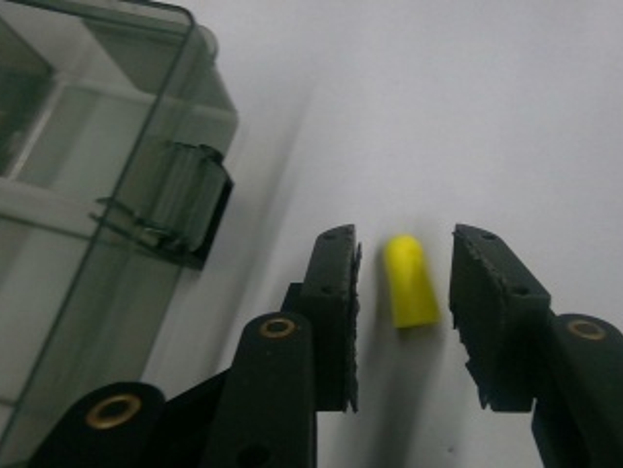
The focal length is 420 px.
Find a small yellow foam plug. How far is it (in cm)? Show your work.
Pixel: (415, 307)
Endpoints: (404, 237), (417, 324)
Size in the image = √((417 − 404)² + (324 − 237)²) = 88 px
Real size ≈ 2.4 cm
Depth = focal length × real size / size in the image = 420 × 2.4 / 88 = 11.5 cm
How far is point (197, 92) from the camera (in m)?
0.10
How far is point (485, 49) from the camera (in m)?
0.15
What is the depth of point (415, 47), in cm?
14.6
